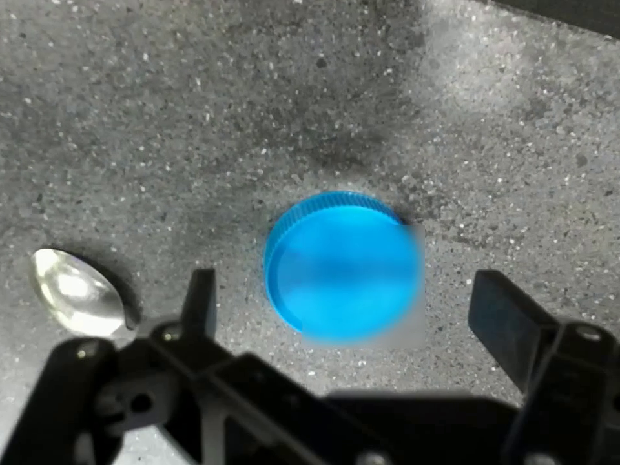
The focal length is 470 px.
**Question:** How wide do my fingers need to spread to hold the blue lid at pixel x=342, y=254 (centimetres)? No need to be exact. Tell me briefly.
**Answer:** Approximately 7 centimetres.

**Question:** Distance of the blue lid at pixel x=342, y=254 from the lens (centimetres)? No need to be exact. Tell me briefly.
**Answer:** Approximately 22 centimetres.

